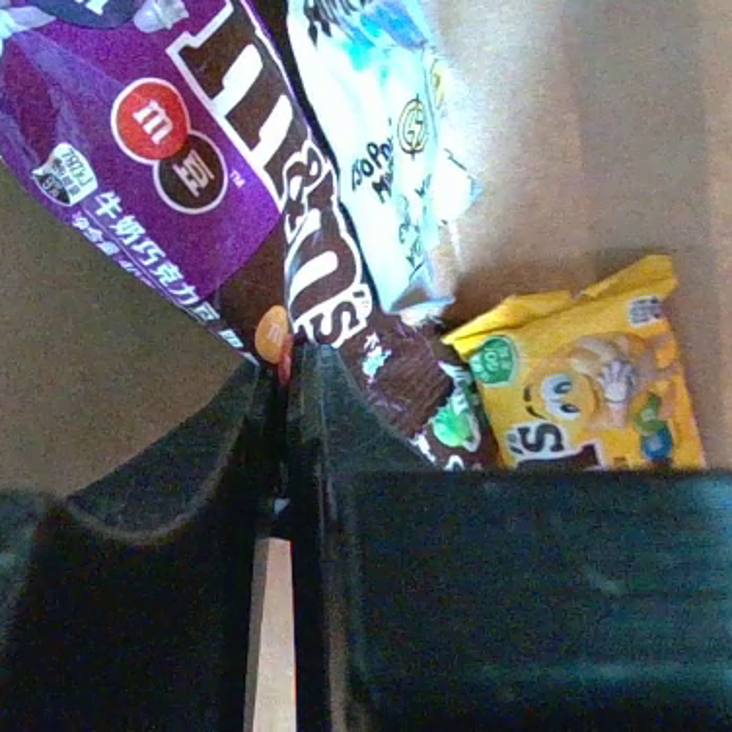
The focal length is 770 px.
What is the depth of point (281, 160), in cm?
13.6
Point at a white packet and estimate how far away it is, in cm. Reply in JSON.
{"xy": [368, 129], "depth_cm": 16.6}
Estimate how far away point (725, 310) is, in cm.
20.6
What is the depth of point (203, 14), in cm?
12.1
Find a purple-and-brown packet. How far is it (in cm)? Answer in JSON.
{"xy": [125, 90], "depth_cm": 11.0}
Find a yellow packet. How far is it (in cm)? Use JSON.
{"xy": [583, 382], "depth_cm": 21.0}
